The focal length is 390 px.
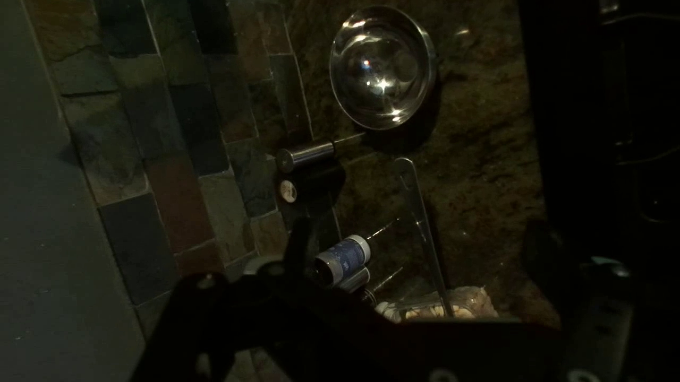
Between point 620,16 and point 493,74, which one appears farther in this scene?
point 493,74

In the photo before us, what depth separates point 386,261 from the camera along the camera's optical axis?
1.776 ft

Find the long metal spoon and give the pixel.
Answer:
(426, 238)

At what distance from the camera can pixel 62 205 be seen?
33.1 cm

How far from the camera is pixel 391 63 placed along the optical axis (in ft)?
1.383

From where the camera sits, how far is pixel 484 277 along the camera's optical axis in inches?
17.97

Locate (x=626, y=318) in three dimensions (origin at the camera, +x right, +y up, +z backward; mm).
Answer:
(63, -28, -87)

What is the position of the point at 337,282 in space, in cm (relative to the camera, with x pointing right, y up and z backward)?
(-0.8, -11.7, -50.5)

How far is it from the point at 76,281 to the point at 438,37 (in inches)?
16.34

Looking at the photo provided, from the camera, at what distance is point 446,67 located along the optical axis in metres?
0.413

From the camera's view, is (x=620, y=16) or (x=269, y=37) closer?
(x=620, y=16)

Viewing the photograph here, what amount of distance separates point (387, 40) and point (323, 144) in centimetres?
17.4

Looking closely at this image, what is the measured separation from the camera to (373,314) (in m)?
0.089

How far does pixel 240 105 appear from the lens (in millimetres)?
467

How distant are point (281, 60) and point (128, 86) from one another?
0.676 ft

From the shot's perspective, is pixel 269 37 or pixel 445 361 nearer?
pixel 445 361

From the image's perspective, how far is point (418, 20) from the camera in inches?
16.44

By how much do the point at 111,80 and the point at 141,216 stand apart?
0.425ft
